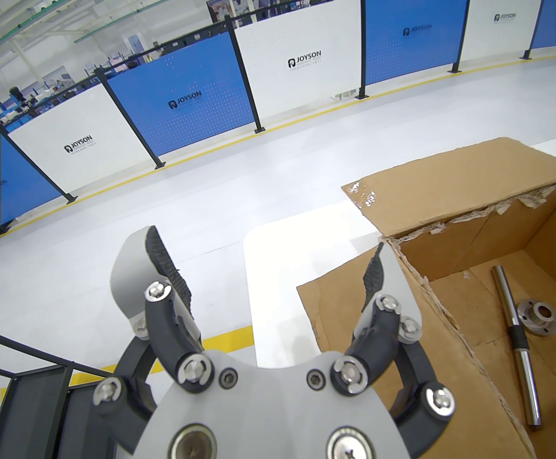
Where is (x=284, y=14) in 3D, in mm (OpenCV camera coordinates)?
(156, -2228, 1974)

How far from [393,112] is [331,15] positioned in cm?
121.6

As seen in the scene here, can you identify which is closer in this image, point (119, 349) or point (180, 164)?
point (119, 349)

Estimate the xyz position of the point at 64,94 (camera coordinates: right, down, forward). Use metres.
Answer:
(-2.223, -1.516, 2.049)

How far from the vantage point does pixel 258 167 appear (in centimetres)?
207.1

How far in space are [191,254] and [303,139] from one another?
1668 mm

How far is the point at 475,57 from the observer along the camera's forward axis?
261.7cm

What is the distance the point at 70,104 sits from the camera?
209.3cm

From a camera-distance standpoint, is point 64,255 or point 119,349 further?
point 64,255

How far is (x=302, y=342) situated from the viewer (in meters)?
0.328

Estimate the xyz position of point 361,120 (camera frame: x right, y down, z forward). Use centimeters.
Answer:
(101.7, -125.4, 224.5)

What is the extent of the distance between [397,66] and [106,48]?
398.0 centimetres

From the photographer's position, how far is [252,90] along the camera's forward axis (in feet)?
7.809

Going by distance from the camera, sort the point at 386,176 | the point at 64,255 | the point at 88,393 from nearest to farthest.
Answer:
the point at 386,176 → the point at 88,393 → the point at 64,255

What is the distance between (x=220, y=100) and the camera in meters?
2.383

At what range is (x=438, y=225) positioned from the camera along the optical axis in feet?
0.774

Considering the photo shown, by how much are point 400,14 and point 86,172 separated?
169.78 inches

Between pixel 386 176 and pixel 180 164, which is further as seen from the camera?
pixel 180 164

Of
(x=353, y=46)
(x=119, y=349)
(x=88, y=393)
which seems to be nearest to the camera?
(x=88, y=393)

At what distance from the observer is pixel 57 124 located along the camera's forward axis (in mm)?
2181

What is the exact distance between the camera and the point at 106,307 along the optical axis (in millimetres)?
1363

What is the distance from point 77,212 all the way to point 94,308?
5.646 ft

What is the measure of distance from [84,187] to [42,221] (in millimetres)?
679
